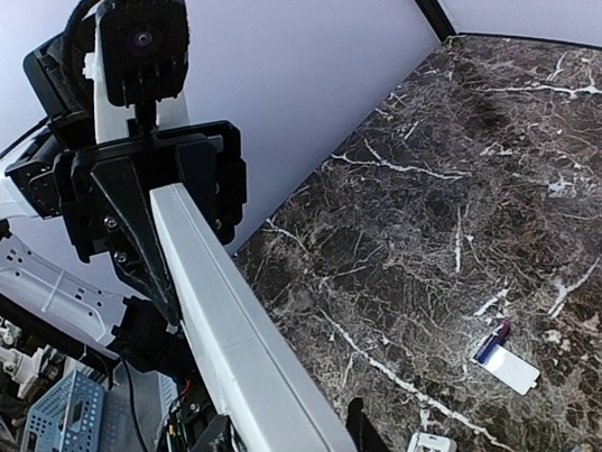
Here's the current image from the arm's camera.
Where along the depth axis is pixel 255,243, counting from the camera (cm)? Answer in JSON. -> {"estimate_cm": 65.5}
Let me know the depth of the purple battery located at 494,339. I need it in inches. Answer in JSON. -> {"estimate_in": 11.4}
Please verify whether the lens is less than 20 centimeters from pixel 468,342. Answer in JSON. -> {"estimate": false}
